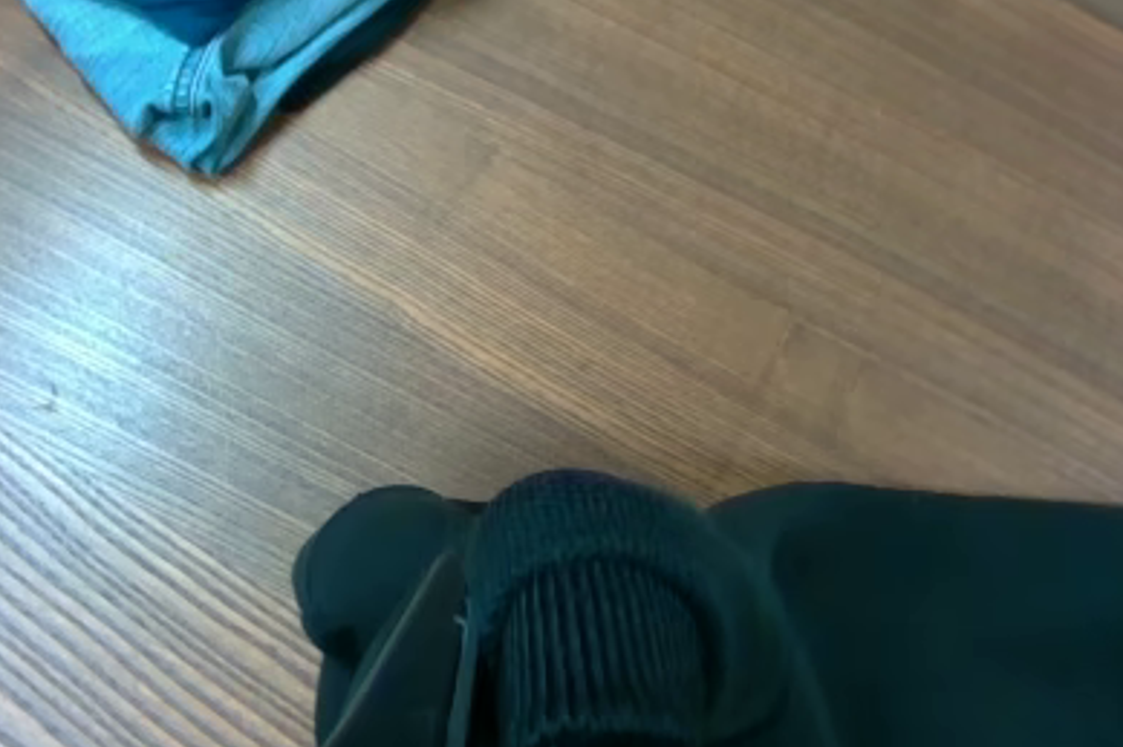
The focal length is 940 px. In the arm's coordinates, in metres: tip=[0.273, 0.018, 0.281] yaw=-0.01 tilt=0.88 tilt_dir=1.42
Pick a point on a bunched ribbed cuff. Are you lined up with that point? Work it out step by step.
Bunched ribbed cuff: at (581, 610)
Spot straight below the gripper: (383, 651)
Error right in the picture ≈ 0.003 m
Error up in the picture ≈ -0.002 m
Picture right, in the arm's axes = (cos(yaw), sin(yaw)) = (cos(-0.01), sin(-0.01)) = (1.000, -0.010)
Picture up, in the arm's axes = (-sin(yaw), cos(yaw)) = (0.010, 1.000)
Move = error right · picture right + error up · picture up = 0.003 · (1.000, -0.010) + (-0.002) · (0.010, 1.000) = (0.003, -0.002) m
Goal = tip + move = (0.273, 0.018) + (0.003, -0.002) = (0.276, 0.016) m
Distance to move = √(0.003² + (-0.002)²) = 0.004 m
Lined up (within 0.02 m)? 0.004 < 0.02, so yes
